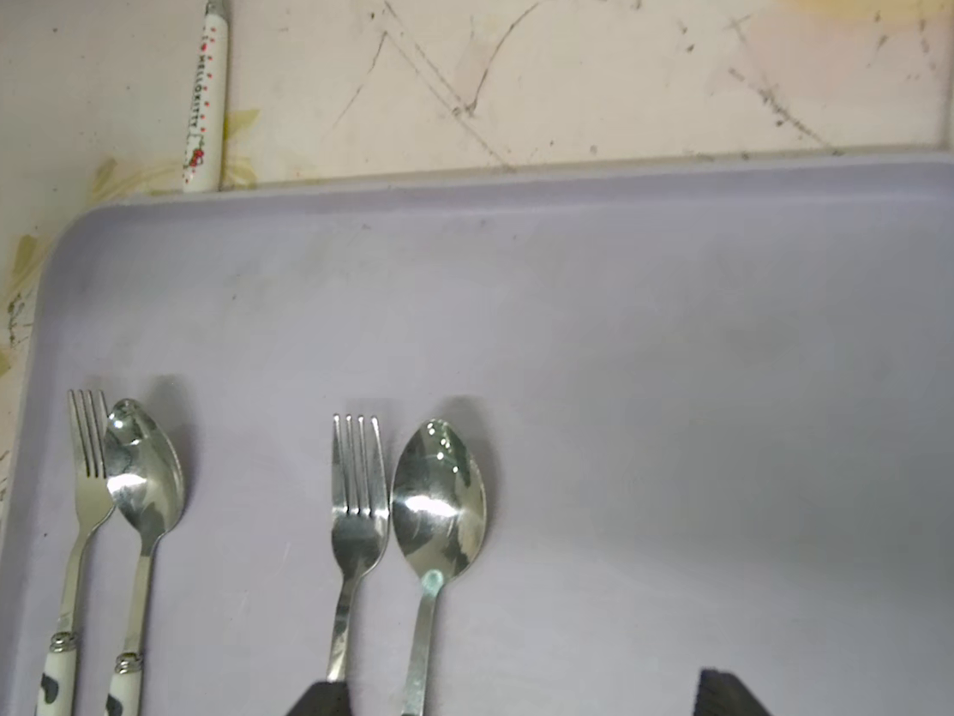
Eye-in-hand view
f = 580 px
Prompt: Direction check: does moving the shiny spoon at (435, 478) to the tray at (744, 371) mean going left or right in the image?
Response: right

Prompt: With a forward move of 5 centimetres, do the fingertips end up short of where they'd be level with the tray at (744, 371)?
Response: yes

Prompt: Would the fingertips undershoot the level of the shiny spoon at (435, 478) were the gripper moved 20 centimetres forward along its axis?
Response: no

